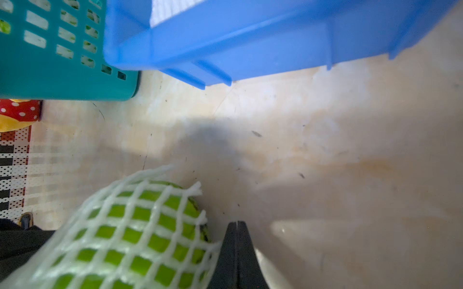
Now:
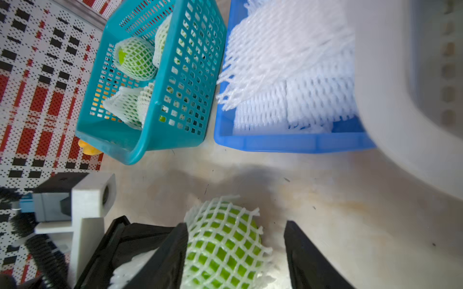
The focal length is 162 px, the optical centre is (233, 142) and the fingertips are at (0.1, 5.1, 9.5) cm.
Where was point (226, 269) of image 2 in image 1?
out of view
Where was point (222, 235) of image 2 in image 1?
[123, 251]
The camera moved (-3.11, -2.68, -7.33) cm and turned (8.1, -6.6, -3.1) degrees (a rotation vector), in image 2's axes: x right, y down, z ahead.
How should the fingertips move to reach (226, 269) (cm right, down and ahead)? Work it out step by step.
Same point in image 1: out of view, so can't triangulate
Depth by eye ≈ 13.1 cm
Right of the camera ≈ -0.5 cm
Down from the camera ≈ 9.7 cm
From the fingertips = (right, down, depth) - fingertips = (-0.5, 9.7, 13.1) - (0.1, 5.1, 9.5) = (-0.6, 4.6, 3.6) cm
Between the fingers? no
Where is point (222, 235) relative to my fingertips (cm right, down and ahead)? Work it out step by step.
Same point in image 1: (123, 251)
Lens distortion: small
Corrected for the turn = (123, 251) rotated by (-8.1, 6.6, 3.1) degrees = (132, 272)
Disparity in x = 132 - 222 = -90 px
Pixels from centre = 132 - 233 = -101 px
Depth = (focal length × move right - pixels from centre × move ahead) / disparity = (162 × (-3.11) - (-101) × (-7.33)) / (-90) = (-503.82 - 740.33) / (-90) = -1244.15 / (-90) = 13.8 cm
Right of the camera ≈ -0.9 cm
Down from the camera ≈ 7.4 cm
From the fingertips = (right, down, depth) - fingertips = (-0.9, 7.4, 13.8) - (0.1, 5.1, 9.5) = (-1.0, 2.3, 4.3) cm
Between the fingers? no
